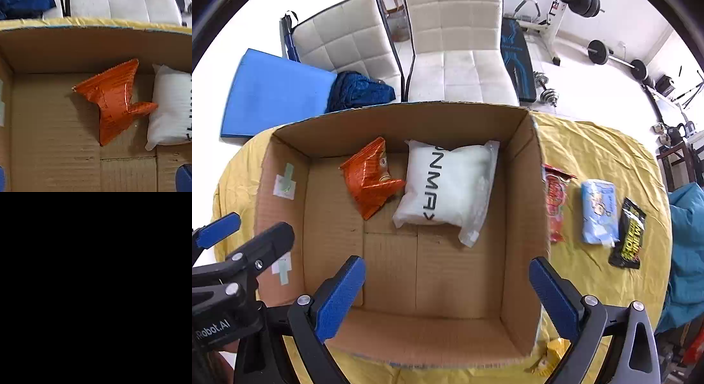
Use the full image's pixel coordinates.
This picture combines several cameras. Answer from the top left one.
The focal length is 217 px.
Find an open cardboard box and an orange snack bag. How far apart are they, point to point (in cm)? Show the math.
Open cardboard box: pixel (53, 55), depth ≈ 23.2 cm
Orange snack bag: pixel (116, 100), depth ≈ 22.8 cm
Gap across the image ≈ 8.5 cm
Depth gap = 23.2 − 22.8 = 0.4 cm
Total distance = √(gap across the image² + depth gap²) = √(8.5² + 0.4²) = 8.5 cm
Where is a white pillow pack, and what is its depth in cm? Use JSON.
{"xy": [188, 107], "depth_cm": 22.4}
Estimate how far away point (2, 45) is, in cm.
20.3
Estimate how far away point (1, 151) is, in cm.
22.6
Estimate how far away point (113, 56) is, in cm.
24.1
